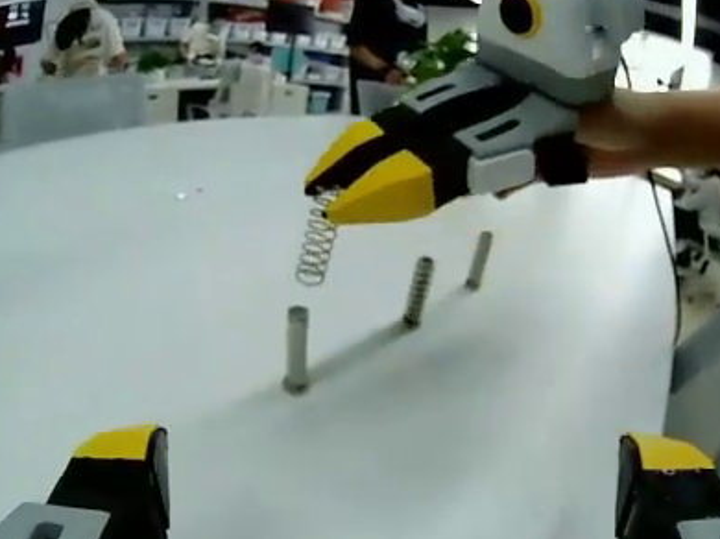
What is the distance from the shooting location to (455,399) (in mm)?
238

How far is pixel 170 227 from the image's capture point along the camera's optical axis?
0.407 m

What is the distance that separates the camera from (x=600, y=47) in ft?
0.460

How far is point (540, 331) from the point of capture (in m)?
0.316

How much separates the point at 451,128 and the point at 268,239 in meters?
0.264

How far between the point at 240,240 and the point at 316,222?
0.789 ft

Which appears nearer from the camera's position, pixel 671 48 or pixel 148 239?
pixel 148 239

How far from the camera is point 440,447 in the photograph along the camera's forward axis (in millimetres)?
204

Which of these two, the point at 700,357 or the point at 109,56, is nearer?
the point at 700,357

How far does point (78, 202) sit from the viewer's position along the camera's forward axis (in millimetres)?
436

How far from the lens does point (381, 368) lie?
0.260 meters

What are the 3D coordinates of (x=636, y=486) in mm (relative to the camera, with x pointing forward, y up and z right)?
(66, -54, 64)

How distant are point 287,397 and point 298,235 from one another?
0.234 m

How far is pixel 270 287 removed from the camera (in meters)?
0.331

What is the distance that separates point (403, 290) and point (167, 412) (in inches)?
8.95

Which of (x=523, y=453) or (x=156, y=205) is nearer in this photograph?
(x=523, y=453)

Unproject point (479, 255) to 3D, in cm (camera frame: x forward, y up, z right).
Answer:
(35.7, 1.3, 11.2)
